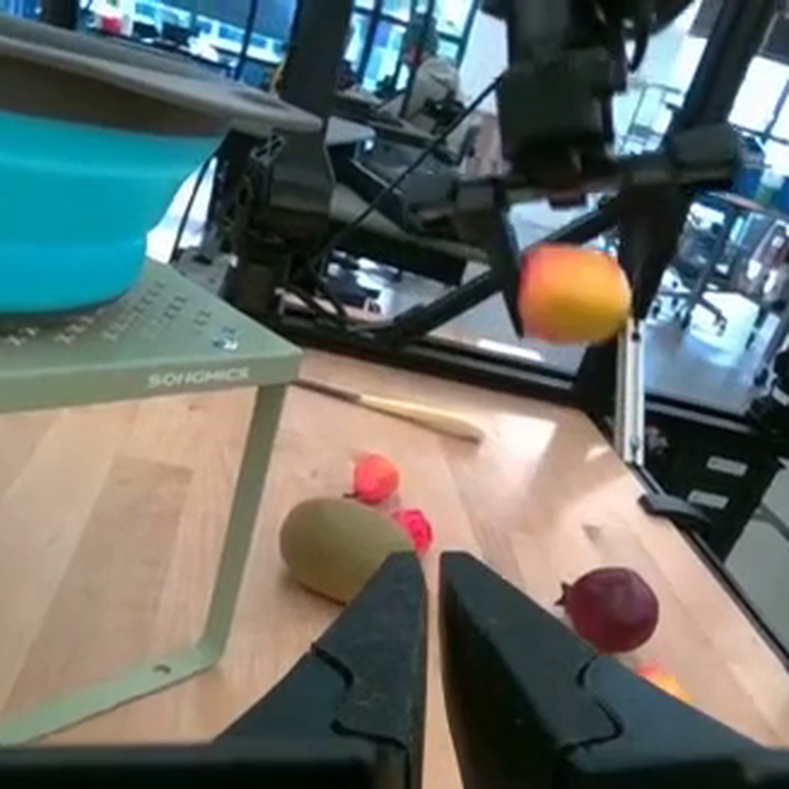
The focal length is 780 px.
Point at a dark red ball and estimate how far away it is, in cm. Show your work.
Location: (606, 602)
Endpoints: (590, 573), (638, 649)
Size in pixels = √((638 - 590)² + (649 - 573)²) = 90 px
Real size ≈ 4.7 cm
Distance = focal length · real size / size in pixels = 780 · 4.7 / 90 = 40.7 cm
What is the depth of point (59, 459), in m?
0.468
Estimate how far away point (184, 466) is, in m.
0.502
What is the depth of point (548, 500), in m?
0.602
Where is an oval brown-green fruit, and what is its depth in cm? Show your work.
Location: (339, 539)
Endpoints: (292, 578), (375, 511)
Size in pixels = √((375 - 292)² + (578 - 511)²) = 107 px
Real size ≈ 5.6 cm
Distance = focal length · real size / size in pixels = 780 · 5.6 / 107 = 40.8 cm
